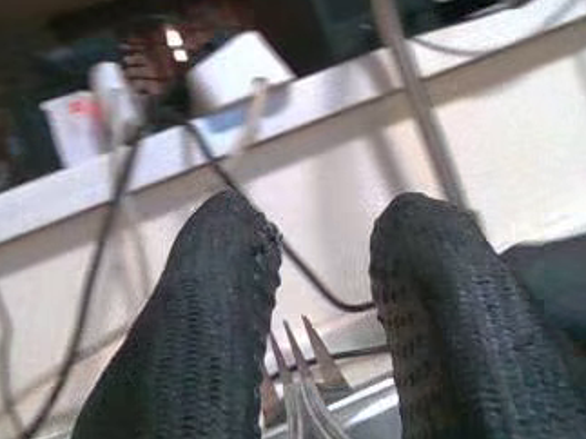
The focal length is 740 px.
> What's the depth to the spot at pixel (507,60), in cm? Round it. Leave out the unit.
65
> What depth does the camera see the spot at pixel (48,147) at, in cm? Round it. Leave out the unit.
62
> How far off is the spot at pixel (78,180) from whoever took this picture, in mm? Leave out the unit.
565
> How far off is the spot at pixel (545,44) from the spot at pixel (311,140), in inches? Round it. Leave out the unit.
9
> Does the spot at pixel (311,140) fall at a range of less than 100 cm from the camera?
yep
